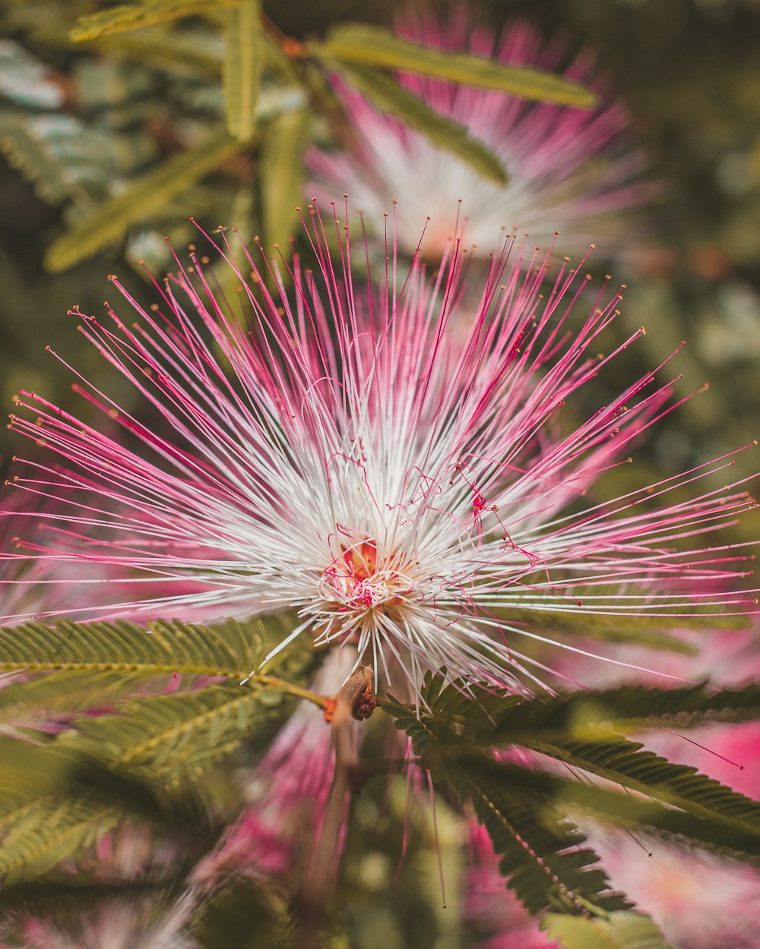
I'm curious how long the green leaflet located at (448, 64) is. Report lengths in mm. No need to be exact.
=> Best guess, 32 millimeters.
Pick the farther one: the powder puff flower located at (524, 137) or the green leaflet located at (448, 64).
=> It would be the powder puff flower.
